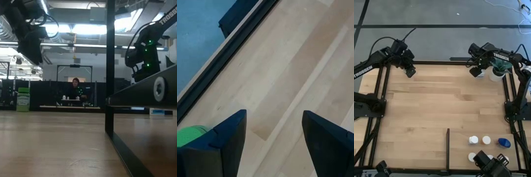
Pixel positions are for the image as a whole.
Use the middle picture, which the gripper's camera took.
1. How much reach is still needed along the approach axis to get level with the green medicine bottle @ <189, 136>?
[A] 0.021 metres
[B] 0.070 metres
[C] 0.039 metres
B
